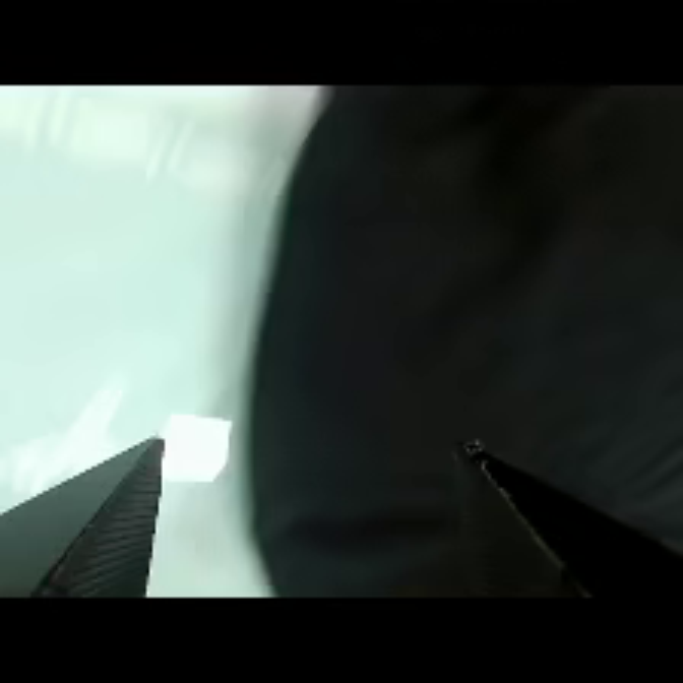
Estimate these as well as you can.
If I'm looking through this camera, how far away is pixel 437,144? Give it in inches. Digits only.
9.6
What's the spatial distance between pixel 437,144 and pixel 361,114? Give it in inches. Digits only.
1.2
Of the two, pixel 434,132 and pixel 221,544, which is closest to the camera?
pixel 434,132
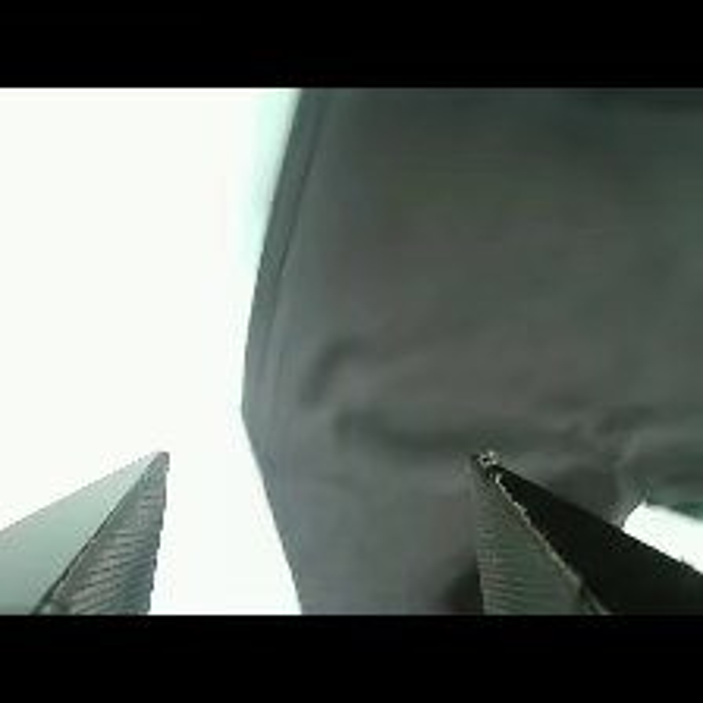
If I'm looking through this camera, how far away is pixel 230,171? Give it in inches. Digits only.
7.5
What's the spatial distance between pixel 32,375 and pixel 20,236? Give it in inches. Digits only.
1.6
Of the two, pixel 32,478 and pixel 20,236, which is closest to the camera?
pixel 20,236
